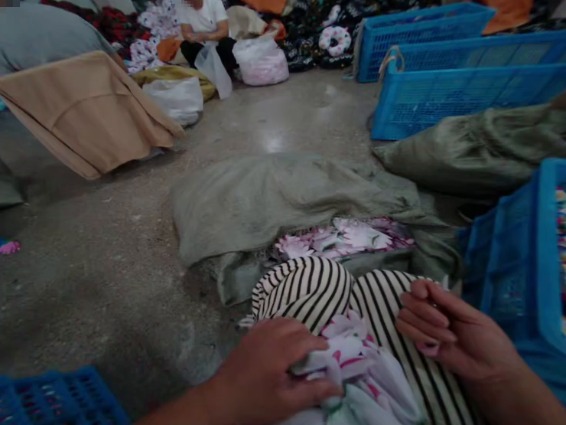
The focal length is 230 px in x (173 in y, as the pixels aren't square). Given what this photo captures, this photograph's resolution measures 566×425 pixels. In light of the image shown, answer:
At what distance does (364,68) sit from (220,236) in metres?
1.948

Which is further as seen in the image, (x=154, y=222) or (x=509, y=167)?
(x=154, y=222)

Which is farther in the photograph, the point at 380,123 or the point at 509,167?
the point at 380,123

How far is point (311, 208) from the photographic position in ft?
2.423

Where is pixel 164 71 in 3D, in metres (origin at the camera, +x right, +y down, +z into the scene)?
(-0.862, -1.359, 1.519)

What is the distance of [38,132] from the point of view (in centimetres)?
82.4

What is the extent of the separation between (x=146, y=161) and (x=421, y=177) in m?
1.428

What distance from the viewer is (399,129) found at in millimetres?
1219

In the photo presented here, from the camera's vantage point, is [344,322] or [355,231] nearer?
[344,322]

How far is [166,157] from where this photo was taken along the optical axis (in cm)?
131.2

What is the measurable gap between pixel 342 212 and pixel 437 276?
0.297 m

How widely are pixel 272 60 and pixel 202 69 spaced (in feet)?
1.873

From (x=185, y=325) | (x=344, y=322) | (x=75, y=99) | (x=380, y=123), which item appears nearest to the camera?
(x=344, y=322)

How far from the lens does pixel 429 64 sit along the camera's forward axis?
1.217 m

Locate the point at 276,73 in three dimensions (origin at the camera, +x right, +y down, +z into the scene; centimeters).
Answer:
(-5.7, -149.4, 181.1)

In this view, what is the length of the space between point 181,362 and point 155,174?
1.074m

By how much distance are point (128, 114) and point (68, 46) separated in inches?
13.21

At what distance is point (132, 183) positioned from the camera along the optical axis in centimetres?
115.5

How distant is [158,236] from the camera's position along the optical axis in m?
0.927

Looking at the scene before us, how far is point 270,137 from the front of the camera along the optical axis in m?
1.350

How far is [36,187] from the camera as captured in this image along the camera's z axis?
117.4 centimetres

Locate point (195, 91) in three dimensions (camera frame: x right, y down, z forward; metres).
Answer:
(-0.575, -1.045, 1.398)

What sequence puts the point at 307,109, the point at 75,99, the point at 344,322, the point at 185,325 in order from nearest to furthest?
the point at 344,322
the point at 185,325
the point at 75,99
the point at 307,109
